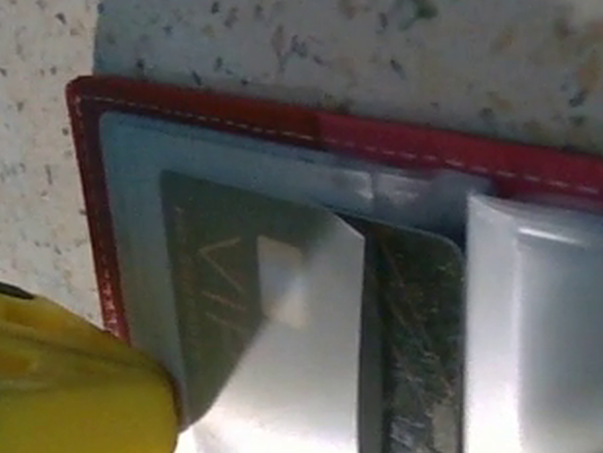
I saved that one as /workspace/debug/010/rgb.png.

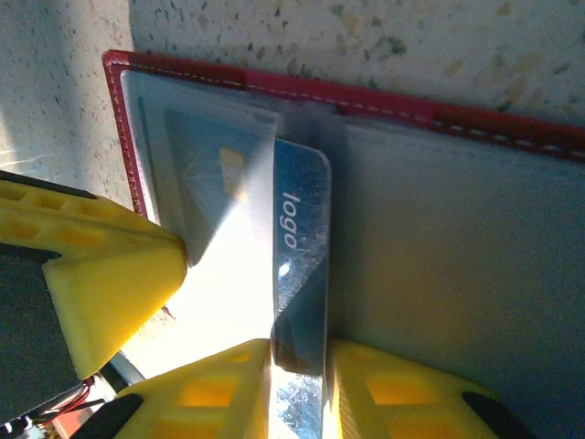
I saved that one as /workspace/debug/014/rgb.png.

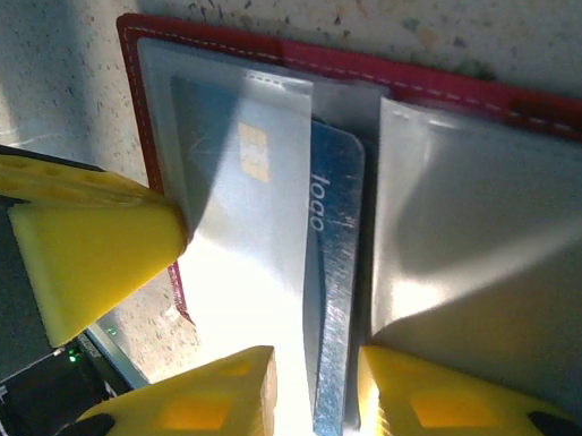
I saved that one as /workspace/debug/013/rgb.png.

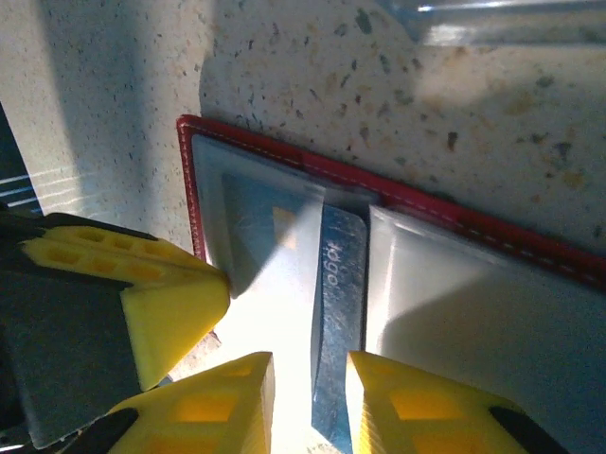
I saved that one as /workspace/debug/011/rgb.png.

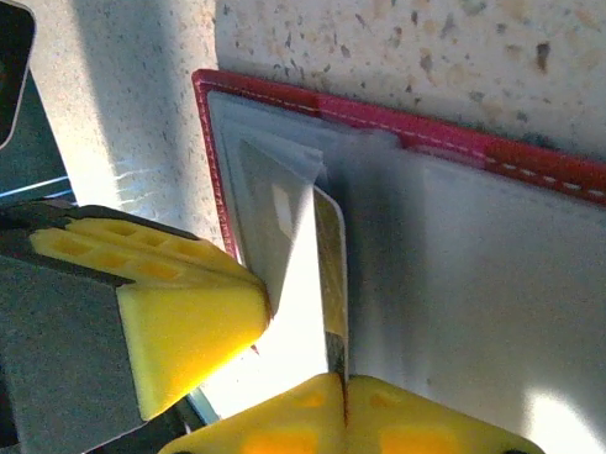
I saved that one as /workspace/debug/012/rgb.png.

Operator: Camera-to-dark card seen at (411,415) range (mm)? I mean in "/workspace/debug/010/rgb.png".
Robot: about 90 millimeters
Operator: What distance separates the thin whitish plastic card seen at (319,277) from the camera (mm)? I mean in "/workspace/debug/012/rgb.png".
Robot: about 111 millimeters
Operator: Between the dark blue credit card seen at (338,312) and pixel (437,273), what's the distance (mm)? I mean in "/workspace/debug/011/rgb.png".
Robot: about 34 millimeters
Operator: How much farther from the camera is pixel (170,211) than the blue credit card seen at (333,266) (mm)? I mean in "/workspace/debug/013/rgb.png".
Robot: about 34 millimeters
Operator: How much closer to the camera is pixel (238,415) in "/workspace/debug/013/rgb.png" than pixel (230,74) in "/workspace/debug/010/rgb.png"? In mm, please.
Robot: 40 millimeters
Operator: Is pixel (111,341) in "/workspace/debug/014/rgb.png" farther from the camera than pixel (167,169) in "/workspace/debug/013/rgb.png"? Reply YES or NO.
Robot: NO
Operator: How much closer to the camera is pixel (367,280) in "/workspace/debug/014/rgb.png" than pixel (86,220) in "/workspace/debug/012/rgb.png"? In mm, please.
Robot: 77 millimeters
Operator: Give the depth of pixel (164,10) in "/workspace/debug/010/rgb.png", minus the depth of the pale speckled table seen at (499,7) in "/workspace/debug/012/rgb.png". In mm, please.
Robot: 50 millimeters
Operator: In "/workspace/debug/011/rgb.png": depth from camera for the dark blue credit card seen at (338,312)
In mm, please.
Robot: about 103 millimeters
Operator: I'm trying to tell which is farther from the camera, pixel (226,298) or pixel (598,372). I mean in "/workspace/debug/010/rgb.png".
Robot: pixel (226,298)
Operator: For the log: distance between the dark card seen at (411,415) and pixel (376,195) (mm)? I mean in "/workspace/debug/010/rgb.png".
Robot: about 27 millimeters
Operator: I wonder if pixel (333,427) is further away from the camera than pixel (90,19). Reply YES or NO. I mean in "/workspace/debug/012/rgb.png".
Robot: NO
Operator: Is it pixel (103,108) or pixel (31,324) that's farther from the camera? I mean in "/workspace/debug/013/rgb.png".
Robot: pixel (103,108)
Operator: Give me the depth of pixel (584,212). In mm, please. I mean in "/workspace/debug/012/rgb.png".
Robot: about 60 millimeters
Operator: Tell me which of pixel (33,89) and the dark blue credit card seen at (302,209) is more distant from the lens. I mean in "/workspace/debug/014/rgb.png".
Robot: pixel (33,89)
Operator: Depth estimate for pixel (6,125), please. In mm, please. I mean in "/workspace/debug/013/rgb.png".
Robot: about 300 millimeters
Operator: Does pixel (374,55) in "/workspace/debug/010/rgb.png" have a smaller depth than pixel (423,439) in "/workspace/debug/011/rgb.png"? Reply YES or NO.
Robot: NO
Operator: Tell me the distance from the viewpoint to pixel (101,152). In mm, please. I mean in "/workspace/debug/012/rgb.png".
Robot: about 336 millimeters
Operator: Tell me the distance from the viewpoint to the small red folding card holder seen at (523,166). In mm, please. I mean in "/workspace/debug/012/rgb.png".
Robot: about 65 millimeters
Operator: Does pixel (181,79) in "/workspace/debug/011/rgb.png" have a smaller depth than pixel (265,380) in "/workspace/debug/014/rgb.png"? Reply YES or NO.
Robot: NO
